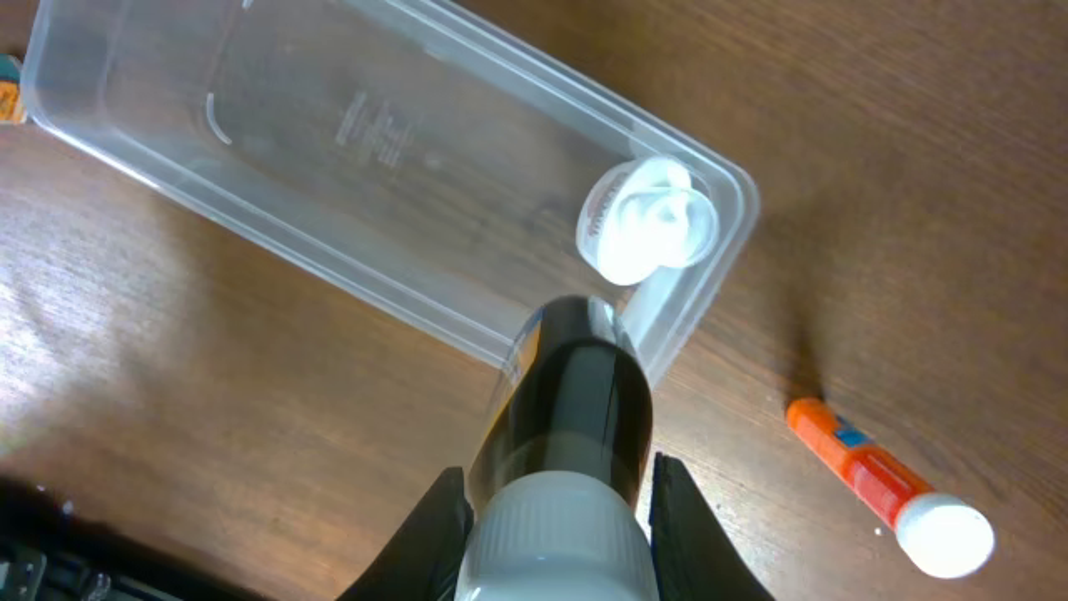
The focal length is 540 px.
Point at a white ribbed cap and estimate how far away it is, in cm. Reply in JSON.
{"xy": [558, 545], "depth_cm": 7.1}
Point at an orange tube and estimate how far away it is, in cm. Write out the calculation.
Pixel: (876, 476)
Endpoints: (836, 473), (868, 439)
Size in pixels = √((868 − 836)² + (473 − 439)²) = 47 px
Real size ≈ 2.5 cm
Depth = focal length × real size ÷ size in pixels = 540 × 2.5 ÷ 47 = 28.7 cm
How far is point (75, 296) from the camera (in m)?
0.37
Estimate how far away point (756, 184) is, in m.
0.34
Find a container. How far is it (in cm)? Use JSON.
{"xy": [357, 126], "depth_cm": 33.6}
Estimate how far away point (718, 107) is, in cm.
32.7
